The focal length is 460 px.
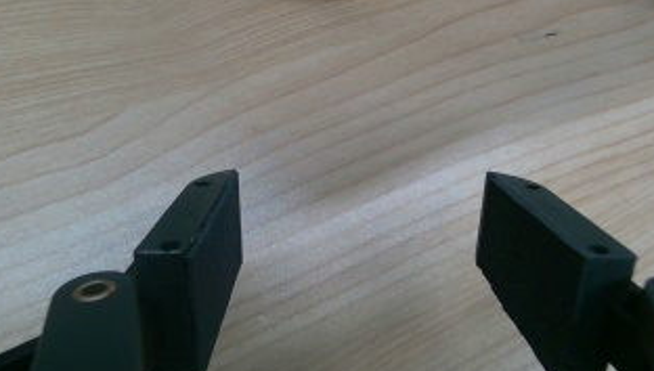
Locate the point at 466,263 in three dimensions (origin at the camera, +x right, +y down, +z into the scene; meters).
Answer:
(0.039, 0.022, 0.128)

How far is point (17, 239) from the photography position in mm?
114

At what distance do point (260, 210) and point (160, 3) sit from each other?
0.085 meters

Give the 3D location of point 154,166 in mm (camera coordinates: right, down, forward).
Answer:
(-49, -5, 128)

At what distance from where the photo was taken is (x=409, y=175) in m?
0.138

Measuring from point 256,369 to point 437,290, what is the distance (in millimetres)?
51

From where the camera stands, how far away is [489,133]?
148mm

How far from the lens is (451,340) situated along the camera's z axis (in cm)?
11.8

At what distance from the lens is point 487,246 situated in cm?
10.3

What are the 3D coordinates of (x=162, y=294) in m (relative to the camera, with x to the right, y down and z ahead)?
(-0.026, 0.017, 0.070)

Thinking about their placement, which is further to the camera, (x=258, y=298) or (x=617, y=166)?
(x=617, y=166)

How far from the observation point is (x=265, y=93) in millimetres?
144

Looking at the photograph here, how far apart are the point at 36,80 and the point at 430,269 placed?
129mm

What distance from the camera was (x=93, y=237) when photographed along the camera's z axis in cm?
11.7

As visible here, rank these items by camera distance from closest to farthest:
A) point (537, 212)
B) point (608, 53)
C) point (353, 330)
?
point (537, 212) → point (353, 330) → point (608, 53)

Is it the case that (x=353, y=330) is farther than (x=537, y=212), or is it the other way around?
(x=353, y=330)

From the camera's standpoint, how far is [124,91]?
5.42 inches

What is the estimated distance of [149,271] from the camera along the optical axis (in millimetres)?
69

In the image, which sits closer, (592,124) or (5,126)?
(5,126)

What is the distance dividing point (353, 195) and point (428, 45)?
67mm

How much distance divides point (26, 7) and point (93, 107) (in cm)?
4.8

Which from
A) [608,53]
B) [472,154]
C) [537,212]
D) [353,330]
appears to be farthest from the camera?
[608,53]

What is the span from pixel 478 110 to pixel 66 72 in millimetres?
132
